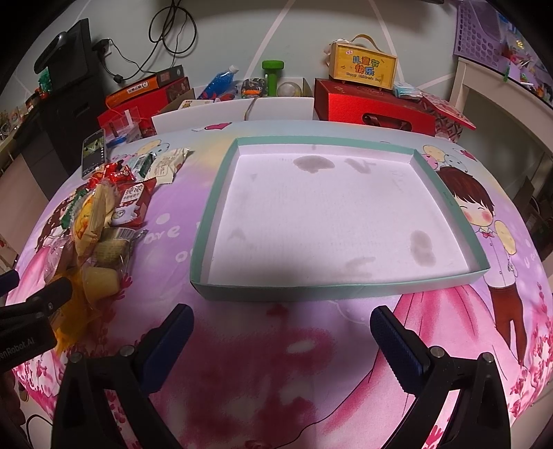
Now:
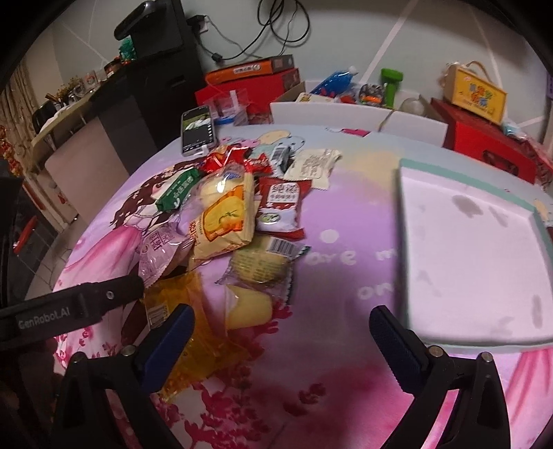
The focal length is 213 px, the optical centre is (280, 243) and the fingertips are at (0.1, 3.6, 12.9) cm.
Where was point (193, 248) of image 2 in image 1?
[74, 247]
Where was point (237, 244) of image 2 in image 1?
[95, 237]
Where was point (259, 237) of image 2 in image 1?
[112, 230]
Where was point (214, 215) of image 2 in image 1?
[79, 220]
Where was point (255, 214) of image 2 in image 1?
[106, 213]
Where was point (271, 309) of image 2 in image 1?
[115, 281]
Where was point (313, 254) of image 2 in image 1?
[149, 234]
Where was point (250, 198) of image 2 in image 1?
[98, 202]
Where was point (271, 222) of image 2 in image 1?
[120, 217]
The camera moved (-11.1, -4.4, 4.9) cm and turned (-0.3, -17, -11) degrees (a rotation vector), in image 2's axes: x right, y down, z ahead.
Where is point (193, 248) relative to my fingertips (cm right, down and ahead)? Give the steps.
In image 1: (74, 247)
Lens distortion: too large to triangulate
Estimated depth: about 19.3 cm
Right of the camera: about -8.3 cm
Down from the camera: about 0.4 cm
From the fingertips = (right, down, depth) - fingertips = (-8.3, 0.4, 19.3) - (0.1, 3.6, 12.9) = (-8.4, -3.2, 6.4) cm
Would the fingertips close on that exact spot? no
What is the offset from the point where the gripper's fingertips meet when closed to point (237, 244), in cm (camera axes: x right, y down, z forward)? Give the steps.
In image 1: (95, 237)
Lens distortion: too large to triangulate
Estimated depth: about 17.9 cm
Right of the camera = (x - centre x) * depth / focal length = (237 - 280) * 17.9 / 213 = -3.6 cm
Down from the camera = (y - centre y) * depth / focal length = (244 - 243) * 17.9 / 213 = 0.1 cm
From the fingertips = (right, down, depth) - fingertips = (-3.6, 0.1, 17.9) - (0.1, 3.6, 12.9) = (-3.7, -3.5, 5.0) cm
Would the fingertips close on that exact spot? no
